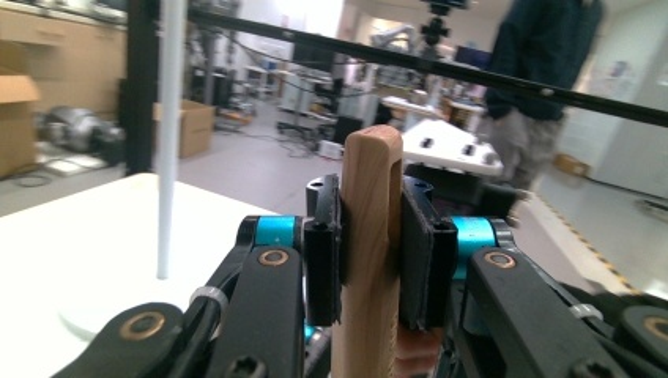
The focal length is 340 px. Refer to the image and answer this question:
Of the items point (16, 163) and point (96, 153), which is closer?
point (16, 163)

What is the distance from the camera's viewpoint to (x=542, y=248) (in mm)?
2588

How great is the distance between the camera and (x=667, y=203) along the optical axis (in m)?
3.869

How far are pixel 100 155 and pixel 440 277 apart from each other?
2632 millimetres

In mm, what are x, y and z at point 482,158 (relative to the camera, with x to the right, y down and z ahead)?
(69, -14, 159)

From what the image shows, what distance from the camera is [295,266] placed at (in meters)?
0.068

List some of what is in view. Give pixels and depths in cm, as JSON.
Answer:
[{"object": "wooden handle", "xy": [371, 260], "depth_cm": 9.2}]

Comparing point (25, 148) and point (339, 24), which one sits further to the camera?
point (339, 24)

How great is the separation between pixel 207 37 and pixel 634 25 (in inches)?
192.79

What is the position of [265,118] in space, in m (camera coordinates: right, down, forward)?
(-0.866, -0.883, 4.311)

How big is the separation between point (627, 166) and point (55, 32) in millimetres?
5816

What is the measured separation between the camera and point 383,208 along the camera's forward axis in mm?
90

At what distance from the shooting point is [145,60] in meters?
1.274

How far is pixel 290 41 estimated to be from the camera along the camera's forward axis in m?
1.124

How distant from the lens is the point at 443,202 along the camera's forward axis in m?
0.166

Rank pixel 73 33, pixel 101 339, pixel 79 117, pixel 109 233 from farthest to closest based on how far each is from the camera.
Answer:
pixel 73 33 → pixel 79 117 → pixel 109 233 → pixel 101 339

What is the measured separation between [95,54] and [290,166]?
174.6 cm

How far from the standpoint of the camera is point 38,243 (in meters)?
0.449
